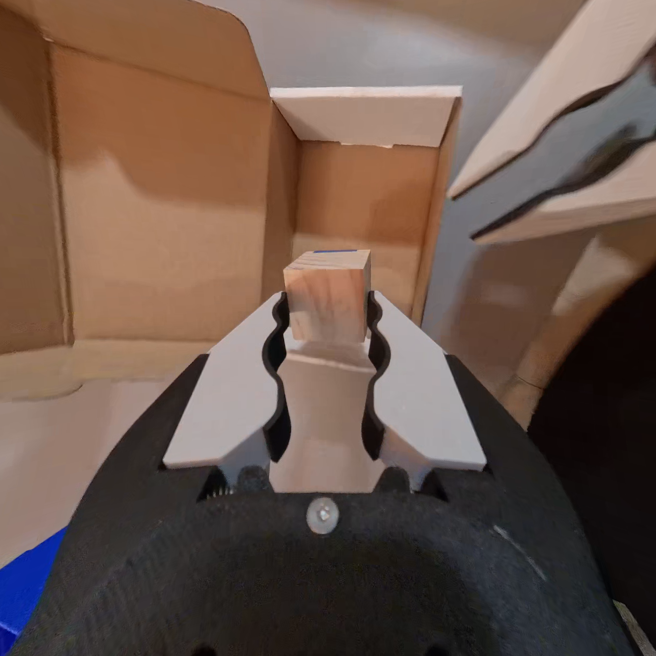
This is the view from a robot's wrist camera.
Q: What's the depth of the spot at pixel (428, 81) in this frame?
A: Relative to the camera, the spot at pixel (428, 81) sits at a depth of 18.4cm.
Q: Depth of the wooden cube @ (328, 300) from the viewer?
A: The wooden cube @ (328, 300) is at a depth of 13.2cm.
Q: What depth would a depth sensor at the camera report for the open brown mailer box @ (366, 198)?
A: The image puts the open brown mailer box @ (366, 198) at a depth of 20.4cm.
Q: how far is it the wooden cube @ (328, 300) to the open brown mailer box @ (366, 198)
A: The open brown mailer box @ (366, 198) lies at a distance from the wooden cube @ (328, 300) of about 11.4cm.
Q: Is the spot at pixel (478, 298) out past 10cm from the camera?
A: Yes.
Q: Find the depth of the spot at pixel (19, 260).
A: The camera sees the spot at pixel (19, 260) at a depth of 13.3cm.
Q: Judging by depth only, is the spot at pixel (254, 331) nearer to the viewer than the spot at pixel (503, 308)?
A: Yes.
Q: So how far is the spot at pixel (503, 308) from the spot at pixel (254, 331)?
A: A string stretched from the spot at pixel (503, 308) to the spot at pixel (254, 331) would measure 18.2cm.
